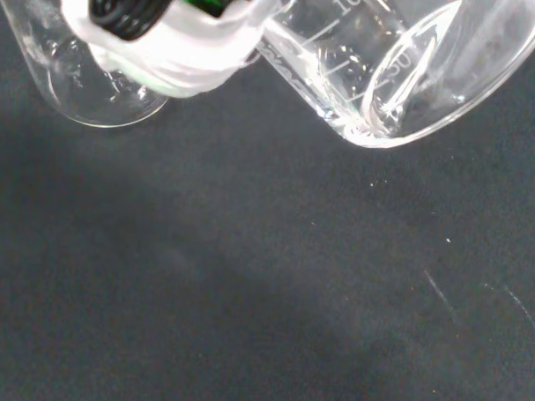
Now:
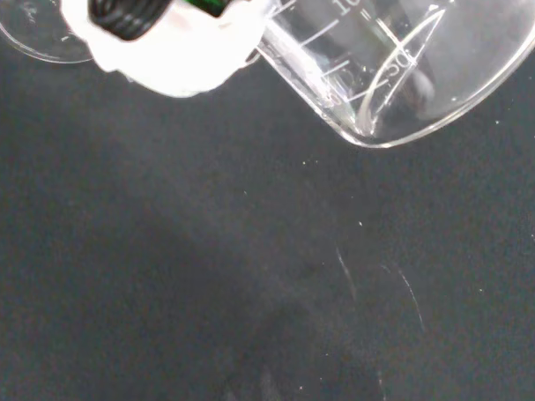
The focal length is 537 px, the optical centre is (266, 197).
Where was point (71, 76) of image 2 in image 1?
[127, 136]
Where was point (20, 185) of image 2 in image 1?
[87, 244]
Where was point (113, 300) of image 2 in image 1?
[187, 350]
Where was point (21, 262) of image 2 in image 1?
[93, 320]
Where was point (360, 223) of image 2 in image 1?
[447, 239]
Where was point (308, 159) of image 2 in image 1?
[376, 181]
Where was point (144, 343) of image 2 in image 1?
[225, 394]
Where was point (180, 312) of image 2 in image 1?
[259, 357]
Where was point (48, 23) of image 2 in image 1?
[94, 85]
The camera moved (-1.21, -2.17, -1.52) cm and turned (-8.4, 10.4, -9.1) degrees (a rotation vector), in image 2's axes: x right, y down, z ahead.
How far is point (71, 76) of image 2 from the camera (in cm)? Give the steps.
In image 1: (127, 136)
Lens distortion: small
Corrected for the turn = (127, 136) rotated by (8.4, -10.4, 9.1) degrees = (30, 16)
Disparity in y = 16 - 76 = -60 px
Pixels from centre = 16 - 197 = -181 px
Depth = (focal length * move down - pixels from centre * move ahead) / disparity = (537 * (-2.17) - (-181) * (-1.52)) / (-60) = (-1165.29 - 275.12) / (-60) = -1440.41 / (-60) = 24.0 cm
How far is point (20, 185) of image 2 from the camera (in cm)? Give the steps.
In image 1: (87, 244)
Lens distortion: small
Corrected for the turn = (87, 244) rotated by (8.4, -10.4, 9.1) degrees = (-29, 126)
Disparity in y = 126 - 185 = -59 px
Pixels from centre = 126 - 197 = -71 px
Depth = (focal length * move down - pixels from centre * move ahead) / disparity = (537 * (-2.17) - (-71) * (-1.52)) / (-59) = (-1165.29 - 107.92) / (-59) = -1273.21 / (-59) = 21.6 cm
